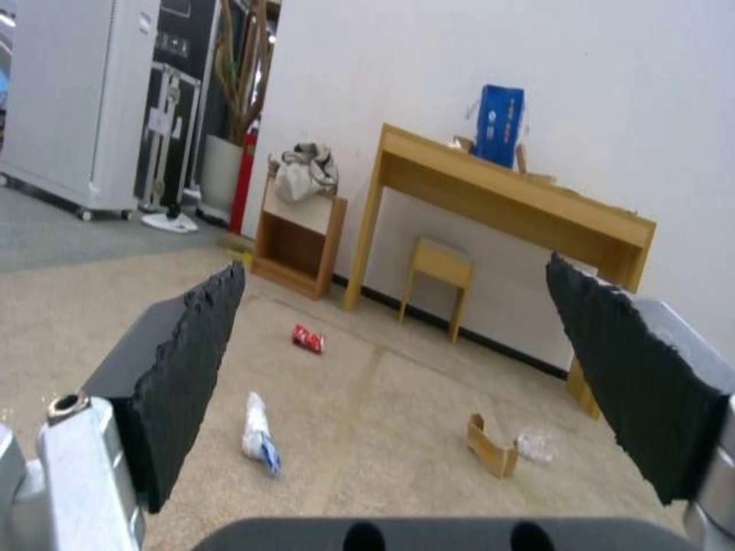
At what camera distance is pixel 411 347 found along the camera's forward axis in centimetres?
185.7

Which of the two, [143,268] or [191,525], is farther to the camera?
[143,268]

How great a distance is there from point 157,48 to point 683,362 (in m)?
3.152

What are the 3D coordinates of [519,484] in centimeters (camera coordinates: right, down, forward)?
(45.1, 46.7, 110.4)

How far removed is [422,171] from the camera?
219.9 centimetres

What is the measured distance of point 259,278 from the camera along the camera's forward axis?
79.59 inches

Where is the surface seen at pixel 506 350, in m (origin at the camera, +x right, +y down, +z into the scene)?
(0.869, 0.356, 2.336)

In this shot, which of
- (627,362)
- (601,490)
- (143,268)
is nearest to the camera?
(627,362)

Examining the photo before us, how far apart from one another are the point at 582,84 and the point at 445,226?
98.2 cm

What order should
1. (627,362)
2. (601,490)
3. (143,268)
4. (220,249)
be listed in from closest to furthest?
1. (627,362)
2. (601,490)
3. (143,268)
4. (220,249)

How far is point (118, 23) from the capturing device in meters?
1.831

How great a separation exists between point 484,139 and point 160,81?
6.615ft

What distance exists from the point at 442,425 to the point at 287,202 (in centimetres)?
118.7

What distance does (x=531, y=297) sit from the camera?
231.0cm

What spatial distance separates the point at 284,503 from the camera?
74.6 cm

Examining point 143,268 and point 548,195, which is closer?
point 143,268

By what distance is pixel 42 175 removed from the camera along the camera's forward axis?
190.4 centimetres

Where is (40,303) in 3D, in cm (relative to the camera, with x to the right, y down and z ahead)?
(-96.3, 6.2, 108.8)

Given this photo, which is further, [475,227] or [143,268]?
[475,227]

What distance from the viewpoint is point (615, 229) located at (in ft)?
6.014

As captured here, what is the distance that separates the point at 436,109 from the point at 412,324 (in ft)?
3.322

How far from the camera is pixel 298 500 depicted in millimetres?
768

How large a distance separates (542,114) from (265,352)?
6.200 feet
